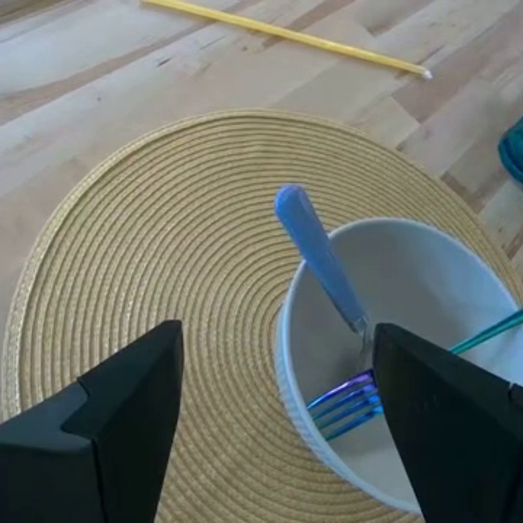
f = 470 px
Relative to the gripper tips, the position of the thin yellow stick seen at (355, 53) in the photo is higher.
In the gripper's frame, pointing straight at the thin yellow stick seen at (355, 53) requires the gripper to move up.
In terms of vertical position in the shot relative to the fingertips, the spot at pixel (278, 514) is further down.
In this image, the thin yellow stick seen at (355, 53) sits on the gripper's right.
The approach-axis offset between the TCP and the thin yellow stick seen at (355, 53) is 0.426 meters.
